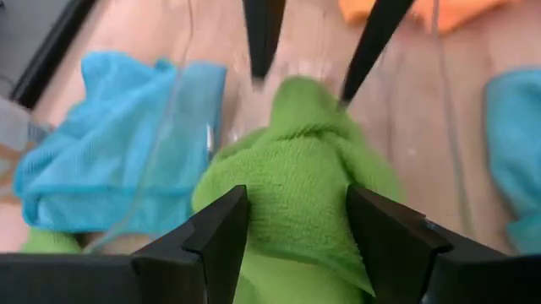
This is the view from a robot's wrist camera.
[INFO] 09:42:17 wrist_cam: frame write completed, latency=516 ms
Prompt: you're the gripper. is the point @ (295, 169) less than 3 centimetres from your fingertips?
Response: Yes

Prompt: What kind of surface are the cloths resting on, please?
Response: They are resting on a light, wood-toned surface.

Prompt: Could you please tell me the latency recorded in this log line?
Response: It was 516 ms.

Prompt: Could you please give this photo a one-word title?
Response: Towels

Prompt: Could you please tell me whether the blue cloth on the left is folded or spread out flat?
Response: The blue cloth on the left is folded.

